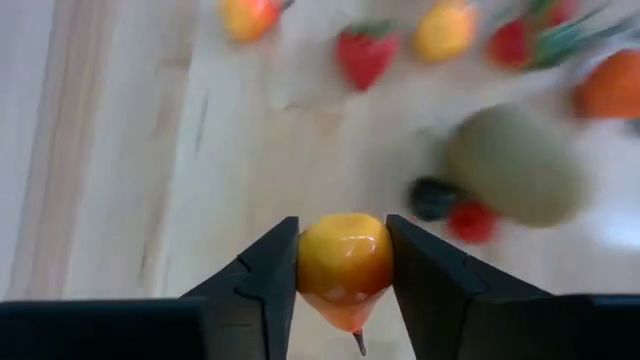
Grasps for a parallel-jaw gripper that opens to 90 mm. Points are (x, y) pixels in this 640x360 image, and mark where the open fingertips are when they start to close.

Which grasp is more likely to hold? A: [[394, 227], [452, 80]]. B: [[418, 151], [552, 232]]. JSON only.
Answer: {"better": "B", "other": "slips"}

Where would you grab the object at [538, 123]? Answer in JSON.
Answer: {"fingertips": [[471, 99], [494, 259]]}

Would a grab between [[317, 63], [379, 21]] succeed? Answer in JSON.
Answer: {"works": true}

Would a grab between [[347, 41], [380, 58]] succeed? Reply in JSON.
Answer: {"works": false, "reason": "too_narrow"}

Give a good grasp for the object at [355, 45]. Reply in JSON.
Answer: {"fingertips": [[319, 35], [400, 78]]}

